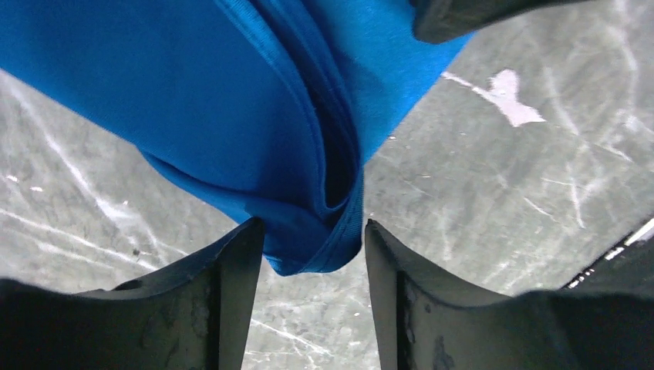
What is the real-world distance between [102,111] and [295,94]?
69mm

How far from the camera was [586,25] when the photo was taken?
0.400ft

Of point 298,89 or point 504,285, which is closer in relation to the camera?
point 298,89

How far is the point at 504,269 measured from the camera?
0.200 m

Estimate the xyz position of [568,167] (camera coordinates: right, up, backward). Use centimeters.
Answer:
(11.7, 0.9, -15.9)

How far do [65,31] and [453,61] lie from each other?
5.18 inches

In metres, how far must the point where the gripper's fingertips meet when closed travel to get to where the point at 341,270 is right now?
0.051

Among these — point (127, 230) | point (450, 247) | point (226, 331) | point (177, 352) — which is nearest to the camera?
point (177, 352)

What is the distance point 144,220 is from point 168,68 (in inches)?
3.16

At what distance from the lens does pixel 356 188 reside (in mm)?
127

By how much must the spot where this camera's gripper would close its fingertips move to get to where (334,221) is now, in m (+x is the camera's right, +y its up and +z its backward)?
(0.009, 0.004, 0.018)

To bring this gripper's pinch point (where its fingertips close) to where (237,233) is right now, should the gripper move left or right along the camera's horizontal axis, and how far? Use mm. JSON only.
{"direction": "left", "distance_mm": 27}

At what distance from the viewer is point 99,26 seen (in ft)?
0.337

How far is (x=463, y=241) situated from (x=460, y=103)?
0.082 metres

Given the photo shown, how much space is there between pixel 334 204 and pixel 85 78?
0.096 m

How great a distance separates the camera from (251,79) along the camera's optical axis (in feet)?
0.375

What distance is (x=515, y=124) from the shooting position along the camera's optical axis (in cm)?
14.3

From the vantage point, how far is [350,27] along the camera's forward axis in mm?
108

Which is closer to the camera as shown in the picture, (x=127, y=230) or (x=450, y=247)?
(x=127, y=230)

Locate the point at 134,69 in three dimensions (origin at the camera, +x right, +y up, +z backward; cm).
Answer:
(-6.4, 3.9, -11.0)

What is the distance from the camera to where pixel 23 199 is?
5.72 inches

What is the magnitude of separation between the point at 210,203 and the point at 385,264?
80 millimetres

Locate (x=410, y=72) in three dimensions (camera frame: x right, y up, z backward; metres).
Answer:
(0.030, 0.041, -0.117)

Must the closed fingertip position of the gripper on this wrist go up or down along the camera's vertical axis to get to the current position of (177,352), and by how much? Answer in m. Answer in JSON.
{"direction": "down", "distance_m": 0.016}

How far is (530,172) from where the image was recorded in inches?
6.26

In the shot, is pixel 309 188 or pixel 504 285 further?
pixel 504 285

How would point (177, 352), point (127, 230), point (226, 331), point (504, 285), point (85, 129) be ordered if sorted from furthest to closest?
1. point (504, 285)
2. point (127, 230)
3. point (85, 129)
4. point (226, 331)
5. point (177, 352)
